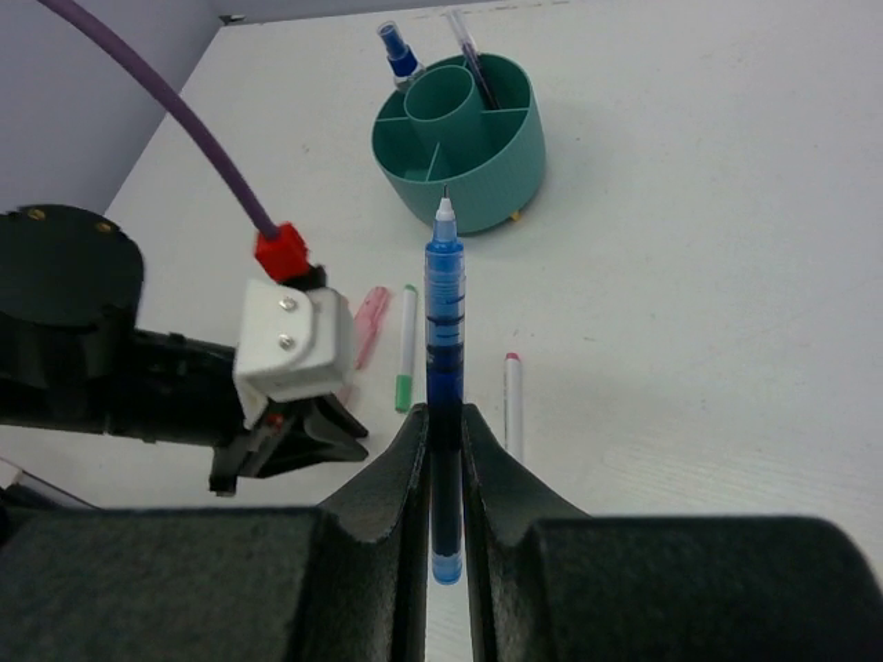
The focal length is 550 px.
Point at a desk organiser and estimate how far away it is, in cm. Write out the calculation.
Position in the image: (476, 178)
Edges: (408, 207), (523, 69)
Size in pixels = √((523 - 408)² + (207 - 69)²) = 180 px
Physical size ≈ 15.3 cm
Distance = focal length · physical size / size in pixels = 550 · 15.3 / 180 = 46.8 cm
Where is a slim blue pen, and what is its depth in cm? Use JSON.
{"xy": [444, 317], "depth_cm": 12.7}
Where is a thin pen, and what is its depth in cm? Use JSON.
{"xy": [473, 62], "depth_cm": 48.0}
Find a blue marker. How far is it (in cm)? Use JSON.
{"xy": [396, 48], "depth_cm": 45.4}
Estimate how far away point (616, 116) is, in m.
0.53
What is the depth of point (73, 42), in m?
0.72
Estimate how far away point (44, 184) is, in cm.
72.1
